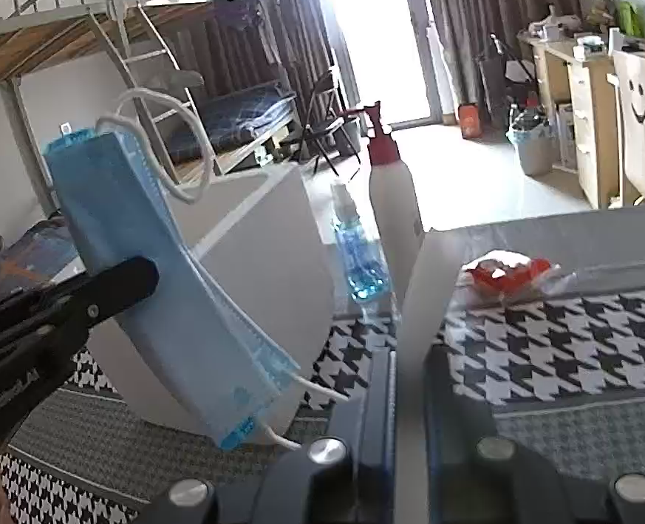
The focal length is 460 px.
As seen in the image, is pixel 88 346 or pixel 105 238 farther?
pixel 88 346

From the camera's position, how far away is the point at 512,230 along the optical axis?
0.49 metres

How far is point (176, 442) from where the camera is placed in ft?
1.19

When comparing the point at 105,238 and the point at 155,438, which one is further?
the point at 155,438

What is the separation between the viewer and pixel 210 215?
16.69 inches

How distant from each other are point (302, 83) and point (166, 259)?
3803 mm

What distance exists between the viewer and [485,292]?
0.41m

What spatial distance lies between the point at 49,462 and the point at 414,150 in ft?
10.61

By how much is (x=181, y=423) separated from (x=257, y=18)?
10.737ft

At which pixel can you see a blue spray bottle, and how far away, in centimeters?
(359, 251), 44.2 centimeters

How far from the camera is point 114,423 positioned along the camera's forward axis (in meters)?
0.41

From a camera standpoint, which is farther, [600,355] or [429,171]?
[429,171]

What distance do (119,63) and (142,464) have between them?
1.80 m

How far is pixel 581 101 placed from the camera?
1600 millimetres

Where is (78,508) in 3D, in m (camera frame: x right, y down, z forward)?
(-0.226, 0.213, 0.315)

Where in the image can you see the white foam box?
(275, 259)

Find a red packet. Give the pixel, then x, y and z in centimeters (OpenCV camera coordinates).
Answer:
[507,271], at (16.8, 1.0, 39.0)

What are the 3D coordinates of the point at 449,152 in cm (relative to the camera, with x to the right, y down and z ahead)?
(88.5, -77.6, 305.2)

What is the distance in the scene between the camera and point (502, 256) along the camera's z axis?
16.33 inches

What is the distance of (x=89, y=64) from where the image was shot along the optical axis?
8.906 feet

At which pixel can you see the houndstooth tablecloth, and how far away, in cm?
(629, 333), 30.0 cm

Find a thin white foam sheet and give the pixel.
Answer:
(425, 289)
